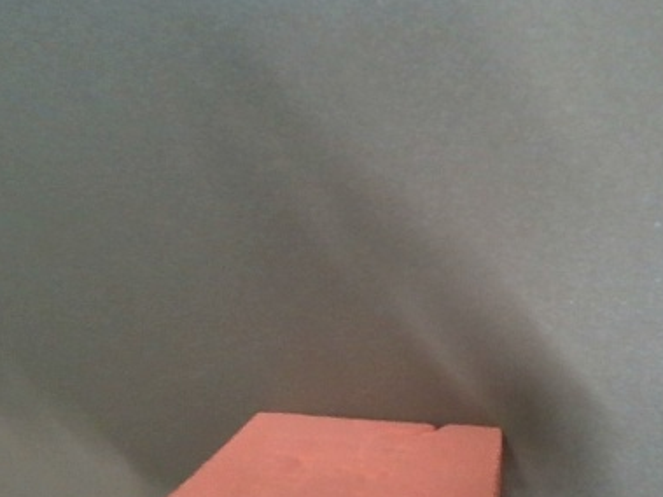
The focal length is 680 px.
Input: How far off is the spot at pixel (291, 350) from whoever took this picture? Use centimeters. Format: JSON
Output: {"result_cm": 16.6}
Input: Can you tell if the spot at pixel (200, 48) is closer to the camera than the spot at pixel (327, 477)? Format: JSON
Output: {"result": false}
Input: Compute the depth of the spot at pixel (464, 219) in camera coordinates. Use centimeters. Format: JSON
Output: {"result_cm": 15.2}
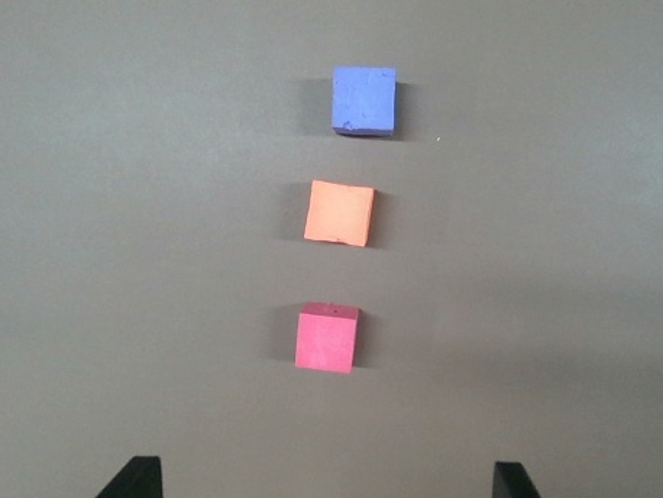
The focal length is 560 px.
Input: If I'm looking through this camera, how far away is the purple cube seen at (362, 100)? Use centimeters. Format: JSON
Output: {"result_cm": 56.1}
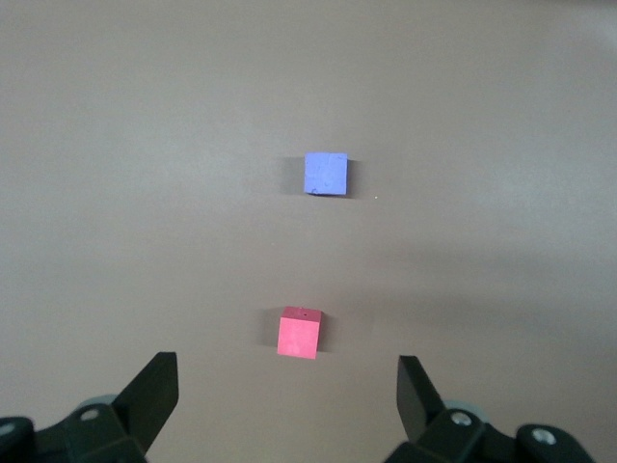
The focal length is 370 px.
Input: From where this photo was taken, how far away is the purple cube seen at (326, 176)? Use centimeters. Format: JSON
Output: {"result_cm": 54.7}
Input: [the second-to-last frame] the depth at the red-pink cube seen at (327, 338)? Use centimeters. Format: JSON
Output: {"result_cm": 58.5}
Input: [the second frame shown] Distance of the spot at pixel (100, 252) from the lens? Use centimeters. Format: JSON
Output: {"result_cm": 65.8}
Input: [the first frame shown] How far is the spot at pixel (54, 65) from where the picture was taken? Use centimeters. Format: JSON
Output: {"result_cm": 17.6}
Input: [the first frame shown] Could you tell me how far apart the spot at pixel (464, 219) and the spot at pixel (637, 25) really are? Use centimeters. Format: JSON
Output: {"result_cm": 5.3}
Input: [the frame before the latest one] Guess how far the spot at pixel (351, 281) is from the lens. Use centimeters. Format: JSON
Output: {"result_cm": 63.6}
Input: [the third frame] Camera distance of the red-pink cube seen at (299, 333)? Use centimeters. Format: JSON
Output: {"result_cm": 56.8}
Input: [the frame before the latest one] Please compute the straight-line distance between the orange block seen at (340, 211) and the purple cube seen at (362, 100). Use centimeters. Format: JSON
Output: {"result_cm": 11.2}
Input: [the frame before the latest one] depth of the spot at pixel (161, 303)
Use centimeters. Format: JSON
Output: {"result_cm": 65.9}
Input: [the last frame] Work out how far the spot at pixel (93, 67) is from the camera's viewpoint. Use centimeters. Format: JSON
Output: {"result_cm": 60.9}
